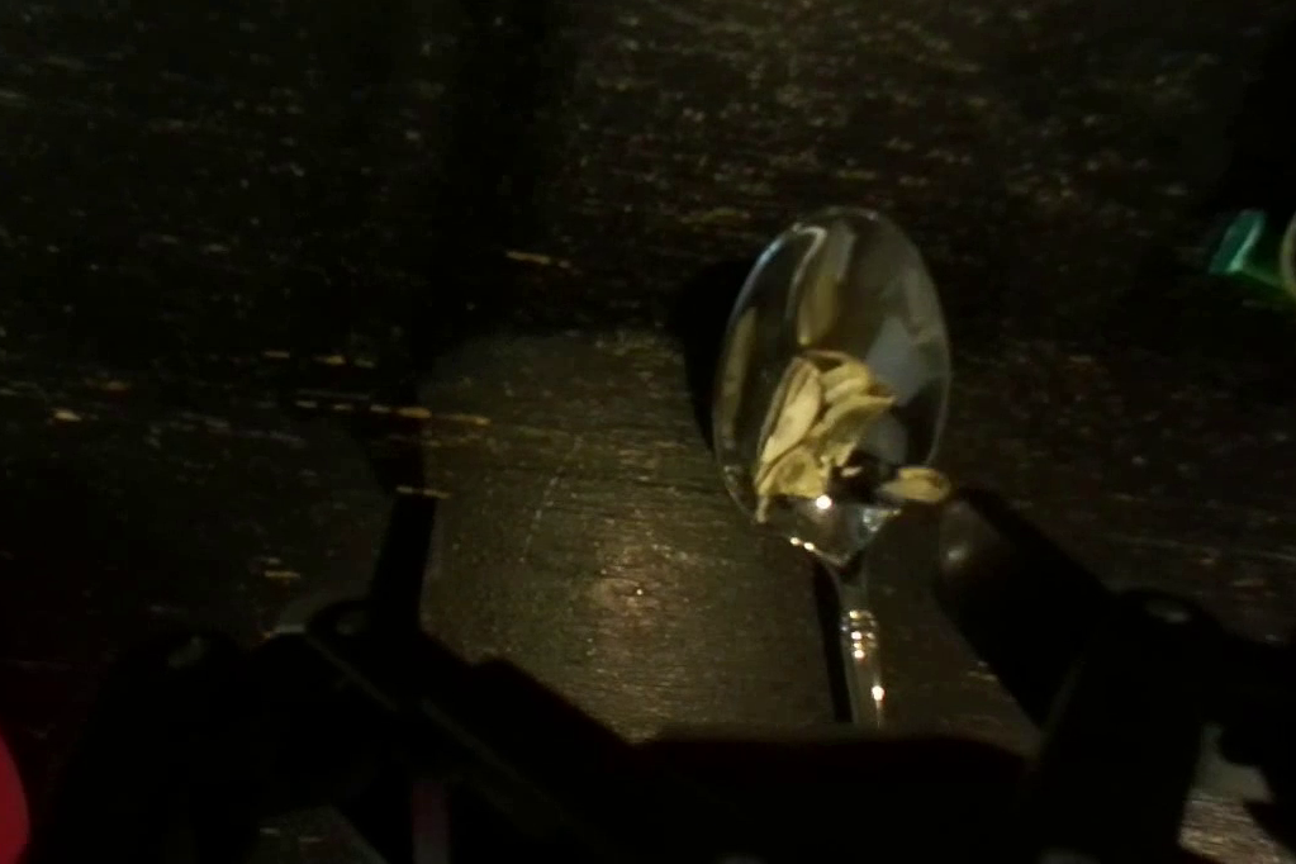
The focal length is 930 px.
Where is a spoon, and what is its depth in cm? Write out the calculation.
Pixel: (836, 355)
Edge pixels: (718, 463), (927, 468)
Size in the image = √((927 - 718)² + (468 - 463)²) = 209 px
True size ≈ 3.4 cm
Depth = focal length × true size / size in the image = 930 × 3.4 / 209 = 15.1 cm
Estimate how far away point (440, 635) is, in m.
0.188
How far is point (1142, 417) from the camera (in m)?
0.181
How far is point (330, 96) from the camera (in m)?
0.157
